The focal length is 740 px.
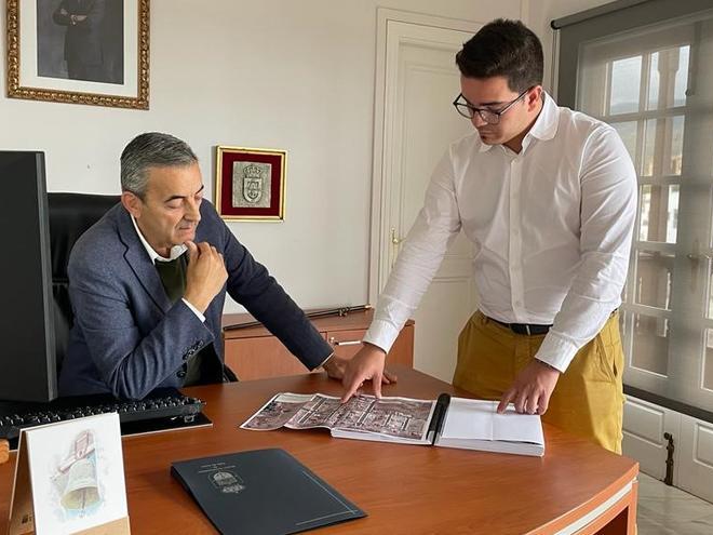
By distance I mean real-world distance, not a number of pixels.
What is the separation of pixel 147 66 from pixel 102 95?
230mm

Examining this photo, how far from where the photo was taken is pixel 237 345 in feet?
9.53

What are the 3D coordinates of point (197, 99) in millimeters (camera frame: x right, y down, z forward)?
(-709, -744, 3281)

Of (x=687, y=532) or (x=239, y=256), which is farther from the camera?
(x=687, y=532)

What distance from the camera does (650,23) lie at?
10.9ft

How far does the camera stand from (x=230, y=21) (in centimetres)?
333

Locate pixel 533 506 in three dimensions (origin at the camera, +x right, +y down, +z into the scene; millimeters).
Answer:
(264, 357, 1118)

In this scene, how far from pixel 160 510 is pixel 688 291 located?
2.76 meters

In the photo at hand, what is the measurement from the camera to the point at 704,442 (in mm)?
3157

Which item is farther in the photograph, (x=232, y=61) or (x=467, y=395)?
(x=232, y=61)

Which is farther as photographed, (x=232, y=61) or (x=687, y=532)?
(x=232, y=61)

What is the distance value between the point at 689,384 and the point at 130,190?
2573 millimetres

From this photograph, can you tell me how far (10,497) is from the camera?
1057 mm

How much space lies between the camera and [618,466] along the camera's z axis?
1.31 m

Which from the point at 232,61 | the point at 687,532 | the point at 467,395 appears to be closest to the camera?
the point at 467,395

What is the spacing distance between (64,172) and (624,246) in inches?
90.4

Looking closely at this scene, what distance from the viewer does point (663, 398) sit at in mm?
3344

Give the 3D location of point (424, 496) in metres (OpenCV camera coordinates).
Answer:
(0.10, 0.35, 1.13)

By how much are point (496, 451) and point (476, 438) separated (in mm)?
41

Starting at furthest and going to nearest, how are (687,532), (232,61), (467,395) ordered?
(232,61) > (687,532) > (467,395)

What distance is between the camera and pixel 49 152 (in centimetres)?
300

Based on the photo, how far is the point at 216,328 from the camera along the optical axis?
1.95 meters

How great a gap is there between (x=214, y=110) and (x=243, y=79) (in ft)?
0.68
